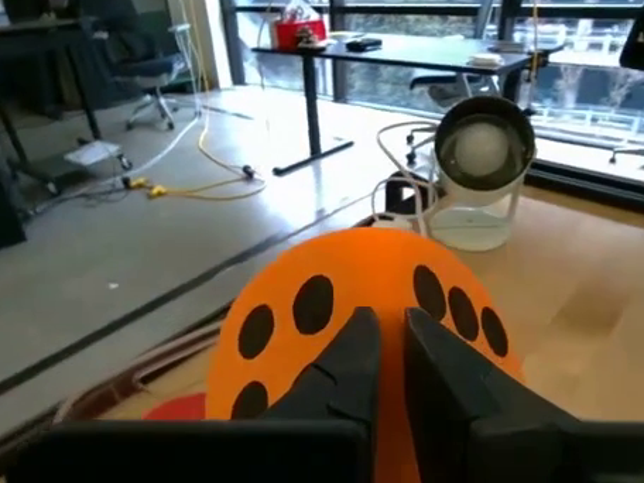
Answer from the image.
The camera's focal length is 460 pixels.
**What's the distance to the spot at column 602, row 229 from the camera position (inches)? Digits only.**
25.5

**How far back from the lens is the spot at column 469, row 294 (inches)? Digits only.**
5.1

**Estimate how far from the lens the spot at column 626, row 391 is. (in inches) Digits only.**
15.2

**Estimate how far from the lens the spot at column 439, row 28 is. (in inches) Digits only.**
123.4

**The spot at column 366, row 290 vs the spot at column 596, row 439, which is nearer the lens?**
spot at column 596, row 439

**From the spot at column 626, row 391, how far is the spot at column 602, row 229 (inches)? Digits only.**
13.1

